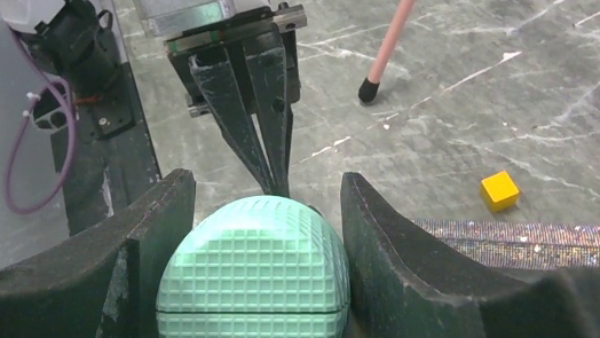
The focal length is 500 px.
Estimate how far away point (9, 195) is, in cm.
61.9
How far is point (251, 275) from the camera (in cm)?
10.0
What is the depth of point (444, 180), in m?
0.50
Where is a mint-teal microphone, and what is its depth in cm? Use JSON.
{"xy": [254, 295], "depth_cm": 9.9}
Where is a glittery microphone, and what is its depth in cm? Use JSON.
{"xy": [537, 243], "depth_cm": 40.5}
